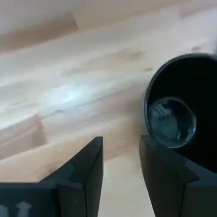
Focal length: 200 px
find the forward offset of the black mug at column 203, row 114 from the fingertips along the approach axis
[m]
0.118
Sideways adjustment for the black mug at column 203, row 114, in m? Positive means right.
0.109
